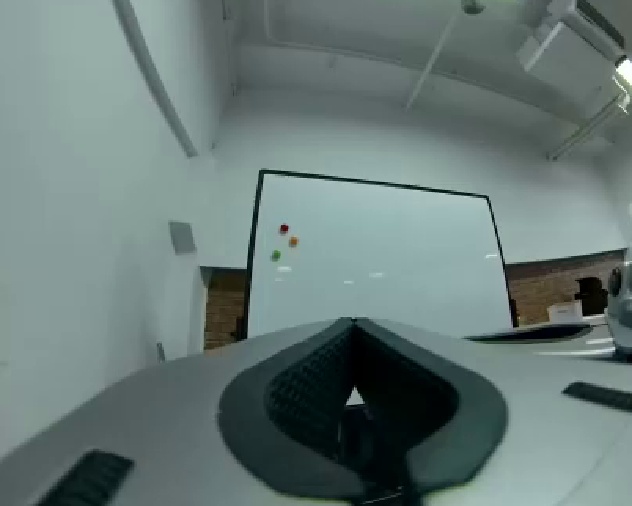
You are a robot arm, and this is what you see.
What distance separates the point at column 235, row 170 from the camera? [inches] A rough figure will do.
approx. 64 in
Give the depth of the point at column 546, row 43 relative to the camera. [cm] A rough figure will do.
approx. 75 cm
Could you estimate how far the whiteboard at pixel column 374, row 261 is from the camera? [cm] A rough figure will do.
approx. 89 cm
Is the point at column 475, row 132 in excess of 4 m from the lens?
no
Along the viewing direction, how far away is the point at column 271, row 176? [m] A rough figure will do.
approx. 0.91 m
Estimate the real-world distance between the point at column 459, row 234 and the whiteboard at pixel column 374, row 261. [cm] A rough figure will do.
approx. 46 cm
